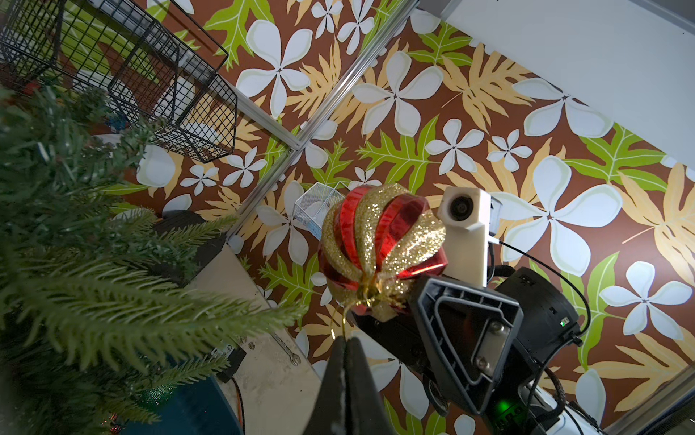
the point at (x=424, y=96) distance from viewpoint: 0.712 metres
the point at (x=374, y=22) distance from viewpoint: 0.714 metres
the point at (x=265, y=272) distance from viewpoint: 0.835 metres
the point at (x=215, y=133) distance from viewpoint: 0.575 metres
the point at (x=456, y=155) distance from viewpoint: 0.664 metres
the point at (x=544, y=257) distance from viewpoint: 0.577 metres
